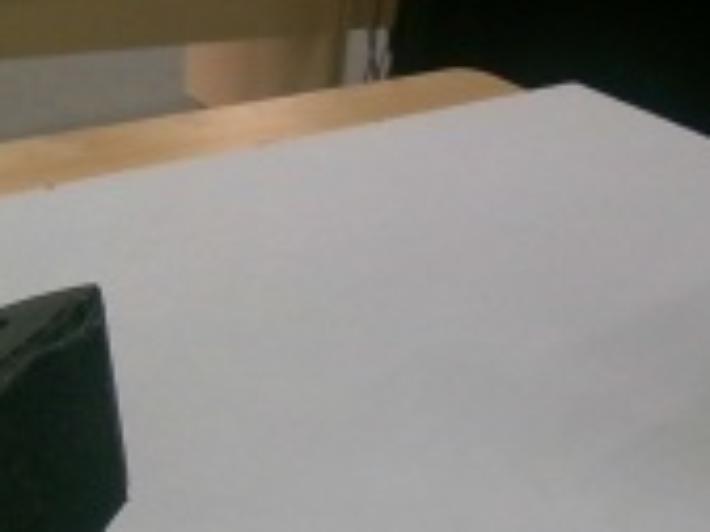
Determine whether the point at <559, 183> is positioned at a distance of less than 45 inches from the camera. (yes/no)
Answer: Yes
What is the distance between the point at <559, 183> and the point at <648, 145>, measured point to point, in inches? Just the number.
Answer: 4.0
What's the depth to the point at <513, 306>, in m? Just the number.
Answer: 0.387
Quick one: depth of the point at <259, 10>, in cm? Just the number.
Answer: 193.5
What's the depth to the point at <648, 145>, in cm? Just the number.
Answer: 56.8
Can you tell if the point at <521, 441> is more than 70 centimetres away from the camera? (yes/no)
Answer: No
